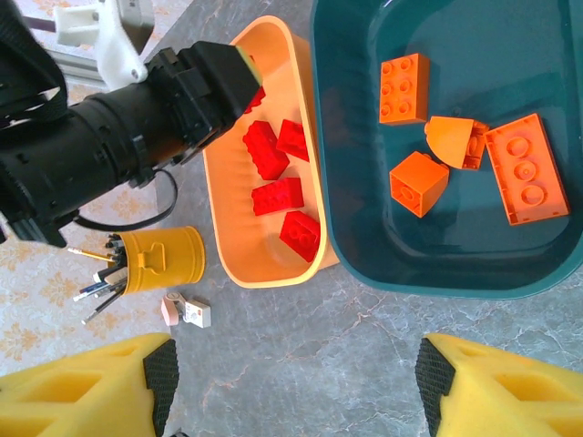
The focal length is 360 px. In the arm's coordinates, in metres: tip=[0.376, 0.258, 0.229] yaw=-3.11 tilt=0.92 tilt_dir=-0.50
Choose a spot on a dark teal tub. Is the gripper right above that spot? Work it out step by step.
Dark teal tub: at (364, 190)
Going straight down, the gripper lands at: (521, 265)
Offset right in the image ≈ -0.115 m
Offset up in the image ≈ 0.048 m
Image right, in the arm's axes = (cos(yaw), sin(yaw)) = (cos(-3.11), sin(-3.11)) = (-1.000, -0.032)
Image up, in the arm's axes = (-sin(yaw), cos(yaw)) = (0.032, -1.000)
Move = offset right × image right + offset up × image up = -0.115 × (-1.000, -0.032) + 0.048 × (0.032, -1.000) = (0.117, -0.044) m
Goal = tip + move = (0.376, 0.258) + (0.117, -0.044) = (0.493, 0.214) m
Length of the move = √(0.117² + (-0.044)²) = 0.125 m
Lined up (within 0.02 m)? 0.125 ≥ 0.02, so no
